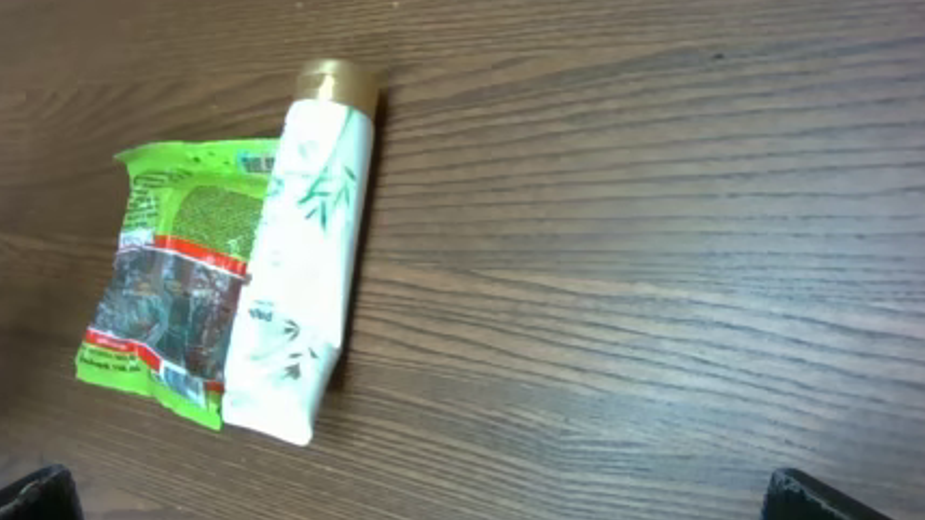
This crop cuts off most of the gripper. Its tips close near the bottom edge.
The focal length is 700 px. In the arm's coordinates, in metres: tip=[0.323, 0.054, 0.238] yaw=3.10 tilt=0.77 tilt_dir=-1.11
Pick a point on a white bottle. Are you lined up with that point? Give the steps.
White bottle: at (296, 296)
Where the gripper would land if lowered straight down: (653, 439)
Offset right in the picture ≈ -0.171 m
Offset up in the picture ≈ 0.071 m
Picture right, in the arm's axes = (cos(yaw), sin(yaw)) = (cos(3.10), sin(3.10)) = (-0.999, 0.042)
Picture up, in the arm's axes = (-sin(yaw), cos(yaw)) = (-0.042, -0.999)
Move = offset right × picture right + offset up × picture up = -0.171 × (-0.999, 0.042) + 0.071 × (-0.042, -0.999) = (0.168, -0.078) m
Goal = tip + move = (0.323, 0.054) + (0.168, -0.078) = (0.491, -0.024) m
Length of the move = √(0.168² + (-0.078)²) = 0.185 m
Lined up (within 0.02 m)? 0.185 ≥ 0.02, so no
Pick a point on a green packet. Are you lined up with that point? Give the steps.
Green packet: at (152, 352)
Where the gripper would land if lowered straight down: (653, 439)
Offset right in the picture ≈ -0.282 m
Offset up in the picture ≈ 0.045 m
Picture right, in the arm's axes = (cos(yaw), sin(yaw)) = (cos(3.10), sin(3.10)) = (-0.999, 0.042)
Picture up, in the arm's axes = (-sin(yaw), cos(yaw)) = (-0.042, -0.999)
Move = offset right × picture right + offset up × picture up = -0.282 × (-0.999, 0.042) + 0.045 × (-0.042, -0.999) = (0.280, -0.057) m
Goal = tip + move = (0.323, 0.054) + (0.280, -0.057) = (0.603, -0.003) m
Length of the move = √(0.280² + (-0.057)²) = 0.286 m
Lined up (within 0.02 m)? 0.286 ≥ 0.02, so no
